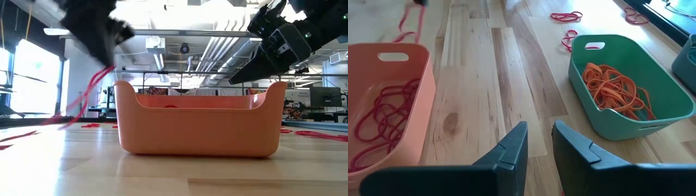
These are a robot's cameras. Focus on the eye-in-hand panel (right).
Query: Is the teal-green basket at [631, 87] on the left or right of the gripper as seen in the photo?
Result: right
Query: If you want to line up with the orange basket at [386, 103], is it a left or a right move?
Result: left
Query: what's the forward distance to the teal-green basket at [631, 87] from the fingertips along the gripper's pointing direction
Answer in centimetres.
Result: 13.7 centimetres
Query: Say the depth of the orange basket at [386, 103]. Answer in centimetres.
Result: 21.8 centimetres
